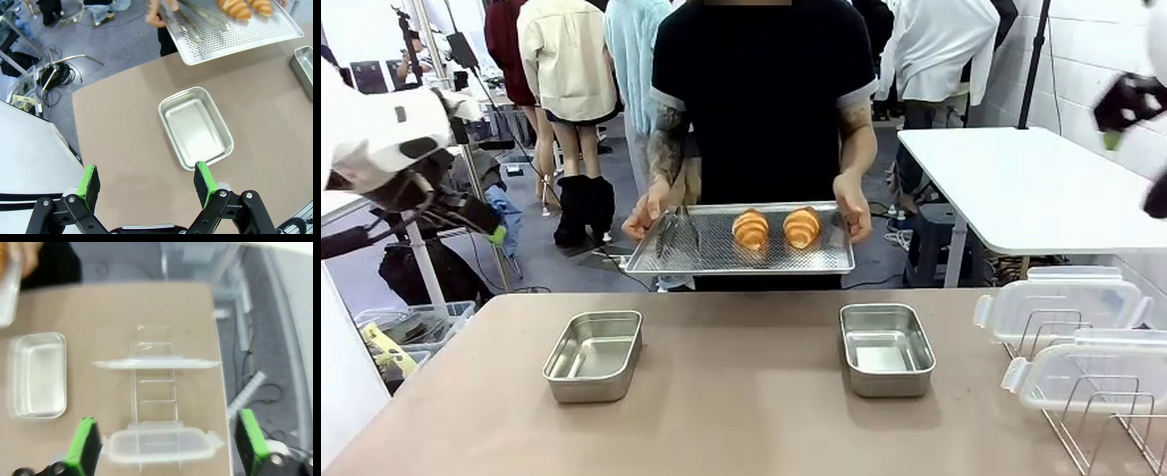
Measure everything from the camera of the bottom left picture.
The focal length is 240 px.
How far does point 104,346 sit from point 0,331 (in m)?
0.293

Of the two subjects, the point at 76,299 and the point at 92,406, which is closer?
the point at 92,406

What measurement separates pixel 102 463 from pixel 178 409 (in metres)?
0.209

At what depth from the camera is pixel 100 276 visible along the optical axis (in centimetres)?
157.9

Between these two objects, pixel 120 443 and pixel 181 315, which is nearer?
pixel 120 443

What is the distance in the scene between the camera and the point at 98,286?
588mm

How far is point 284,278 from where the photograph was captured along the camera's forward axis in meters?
1.640

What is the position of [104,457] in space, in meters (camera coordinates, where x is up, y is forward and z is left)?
(-0.216, 0.492, 0.116)

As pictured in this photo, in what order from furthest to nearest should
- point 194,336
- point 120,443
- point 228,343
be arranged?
1. point 228,343
2. point 194,336
3. point 120,443

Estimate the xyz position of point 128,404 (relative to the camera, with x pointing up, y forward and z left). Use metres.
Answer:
(-0.100, 0.524, 0.062)

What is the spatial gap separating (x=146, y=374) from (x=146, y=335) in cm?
9.3

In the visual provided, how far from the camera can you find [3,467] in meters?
0.463

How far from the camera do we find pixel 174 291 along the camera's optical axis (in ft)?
1.968

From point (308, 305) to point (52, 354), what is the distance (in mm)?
1585

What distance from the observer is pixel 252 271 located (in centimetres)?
172.4

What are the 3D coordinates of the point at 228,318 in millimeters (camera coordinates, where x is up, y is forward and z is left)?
(281, 1595, -490)

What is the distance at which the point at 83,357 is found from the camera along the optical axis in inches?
21.33

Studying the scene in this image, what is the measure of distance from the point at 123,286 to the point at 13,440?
1.529ft

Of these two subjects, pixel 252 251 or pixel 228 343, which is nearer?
pixel 228 343

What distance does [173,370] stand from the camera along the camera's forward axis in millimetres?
545

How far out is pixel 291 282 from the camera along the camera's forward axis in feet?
5.125

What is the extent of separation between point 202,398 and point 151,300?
268 millimetres

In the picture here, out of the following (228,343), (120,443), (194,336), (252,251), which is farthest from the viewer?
(252,251)
